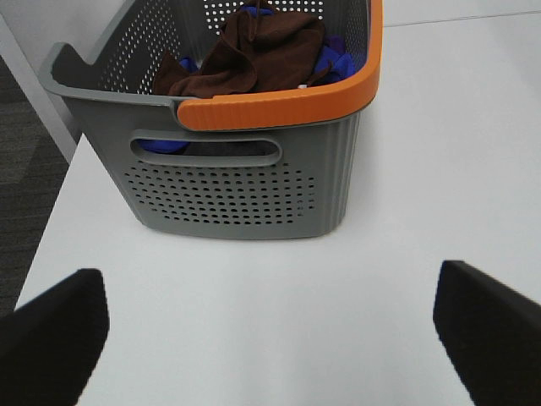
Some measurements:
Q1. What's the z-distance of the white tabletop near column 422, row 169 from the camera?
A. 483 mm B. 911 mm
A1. A

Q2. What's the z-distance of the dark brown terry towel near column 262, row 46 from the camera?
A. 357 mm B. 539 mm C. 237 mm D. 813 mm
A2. B

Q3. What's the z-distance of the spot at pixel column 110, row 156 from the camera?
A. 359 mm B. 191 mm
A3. A

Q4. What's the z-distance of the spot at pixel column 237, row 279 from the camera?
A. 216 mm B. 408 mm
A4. B

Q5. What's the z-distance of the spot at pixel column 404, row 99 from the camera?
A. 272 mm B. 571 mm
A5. B

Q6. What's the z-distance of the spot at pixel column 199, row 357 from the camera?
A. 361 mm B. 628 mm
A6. A

